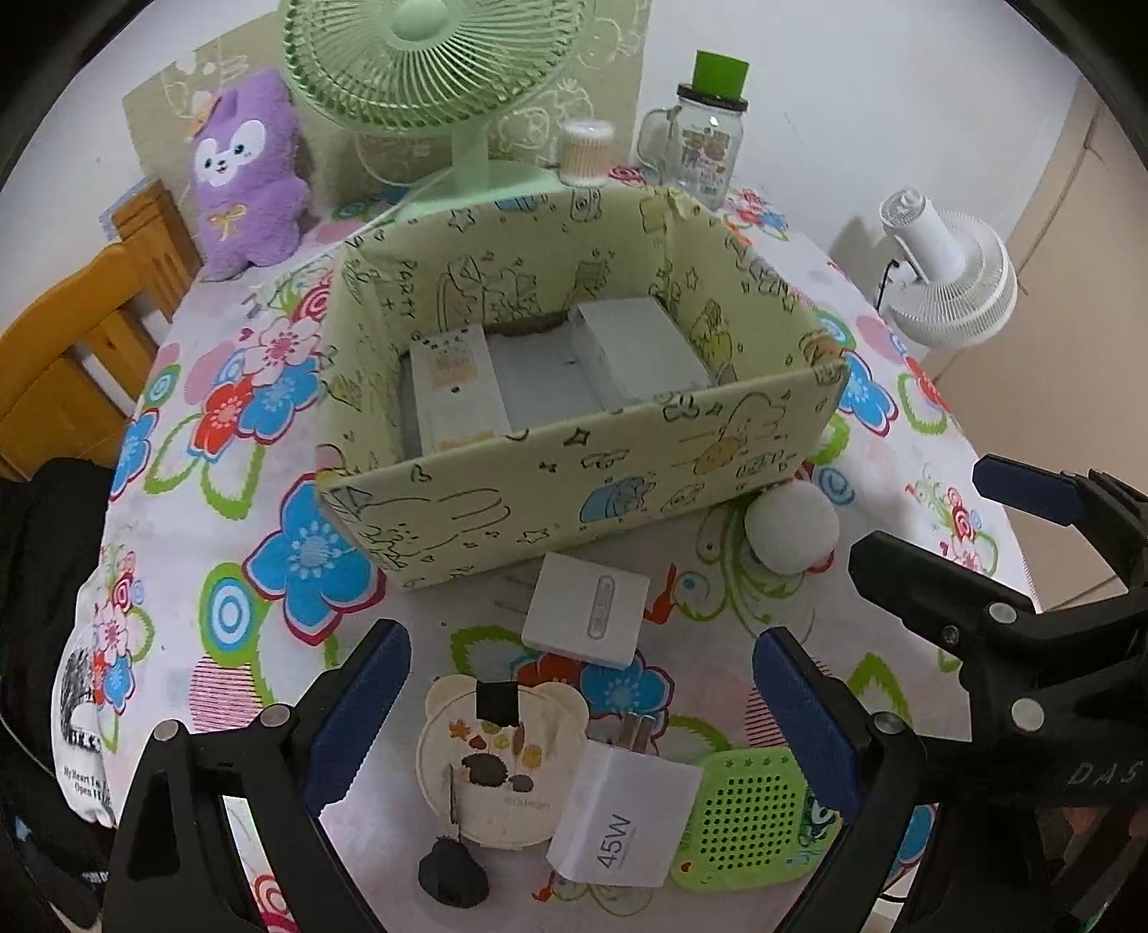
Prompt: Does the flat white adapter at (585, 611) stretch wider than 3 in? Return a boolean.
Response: False

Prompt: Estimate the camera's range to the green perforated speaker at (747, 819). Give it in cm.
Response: 14.8 cm

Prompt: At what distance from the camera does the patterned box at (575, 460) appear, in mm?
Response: 130 mm

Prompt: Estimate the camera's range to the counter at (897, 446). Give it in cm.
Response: 25.8 cm

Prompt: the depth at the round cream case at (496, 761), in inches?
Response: 6.1 in

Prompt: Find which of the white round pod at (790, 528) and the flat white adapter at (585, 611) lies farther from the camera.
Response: The white round pod

